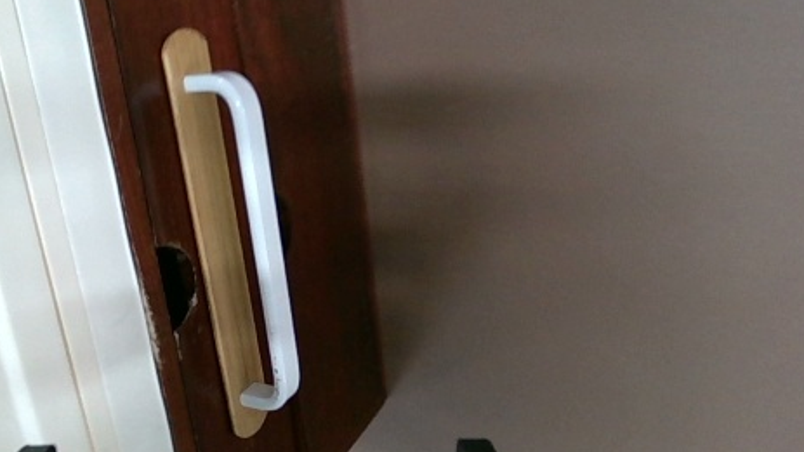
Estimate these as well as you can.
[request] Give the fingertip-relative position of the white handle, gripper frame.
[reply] Left 1.8 cm / up 8.1 cm / forward 14.4 cm
